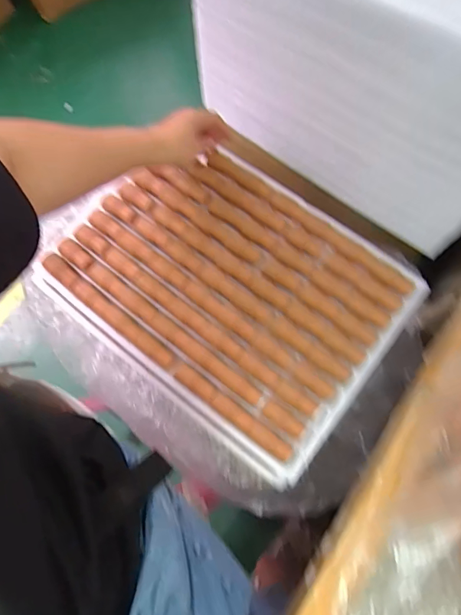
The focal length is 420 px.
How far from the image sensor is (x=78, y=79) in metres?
1.416

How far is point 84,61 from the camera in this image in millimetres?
1386

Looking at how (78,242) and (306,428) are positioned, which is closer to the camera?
(306,428)

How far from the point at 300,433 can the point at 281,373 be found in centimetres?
7.4

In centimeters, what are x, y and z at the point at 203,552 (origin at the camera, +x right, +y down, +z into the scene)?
(-2.6, 24.3, 42.5)

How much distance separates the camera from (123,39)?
1.342 metres

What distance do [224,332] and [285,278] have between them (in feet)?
0.357

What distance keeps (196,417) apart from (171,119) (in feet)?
1.250

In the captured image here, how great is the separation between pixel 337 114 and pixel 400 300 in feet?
0.829

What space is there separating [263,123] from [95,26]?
1051 millimetres

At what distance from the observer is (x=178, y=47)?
1.326 meters

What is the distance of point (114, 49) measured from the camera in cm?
135.9

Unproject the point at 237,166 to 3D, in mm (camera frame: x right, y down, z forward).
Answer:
(10, -206, 618)

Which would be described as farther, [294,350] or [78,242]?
[78,242]

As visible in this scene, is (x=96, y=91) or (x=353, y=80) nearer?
(x=353, y=80)

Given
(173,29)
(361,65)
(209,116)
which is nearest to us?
(361,65)

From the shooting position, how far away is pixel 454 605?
0.308 m

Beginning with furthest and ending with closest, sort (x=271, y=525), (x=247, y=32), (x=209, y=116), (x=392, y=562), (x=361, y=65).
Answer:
(x=271, y=525) > (x=209, y=116) > (x=247, y=32) > (x=361, y=65) > (x=392, y=562)

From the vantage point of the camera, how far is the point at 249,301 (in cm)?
56.3

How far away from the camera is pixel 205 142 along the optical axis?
0.576m

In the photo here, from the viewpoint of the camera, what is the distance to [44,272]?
1.939ft

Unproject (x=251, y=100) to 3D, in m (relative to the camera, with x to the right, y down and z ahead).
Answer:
(0.031, -0.306, 0.619)

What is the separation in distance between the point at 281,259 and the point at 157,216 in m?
0.186
